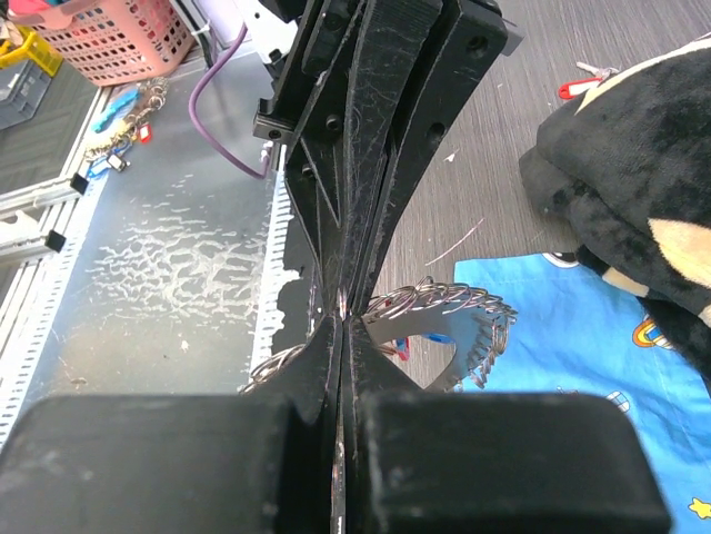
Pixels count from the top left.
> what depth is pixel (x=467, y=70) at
Roughly 0.155 meters
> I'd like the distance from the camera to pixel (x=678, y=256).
Roughly 0.283 meters
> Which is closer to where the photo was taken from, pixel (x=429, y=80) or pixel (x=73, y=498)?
Pixel (x=73, y=498)
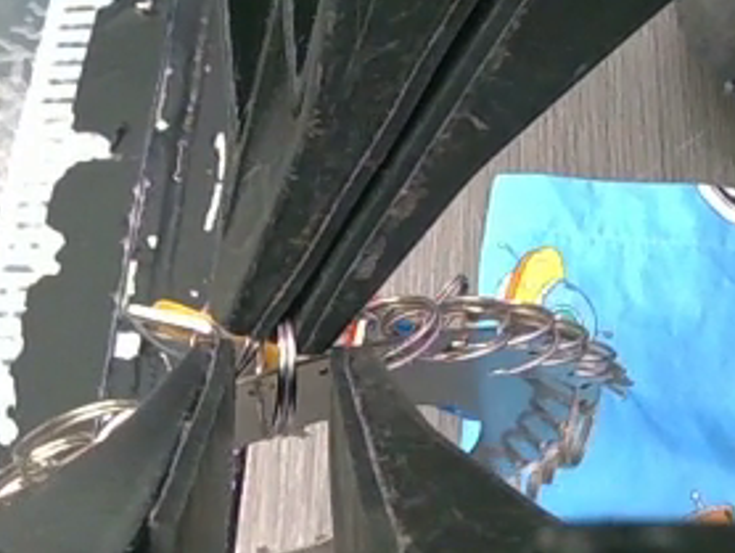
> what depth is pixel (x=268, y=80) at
Roughly 0.142 meters
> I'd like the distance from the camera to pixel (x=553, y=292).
Roughly 0.422 meters
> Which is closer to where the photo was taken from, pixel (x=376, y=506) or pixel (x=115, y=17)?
Pixel (x=376, y=506)
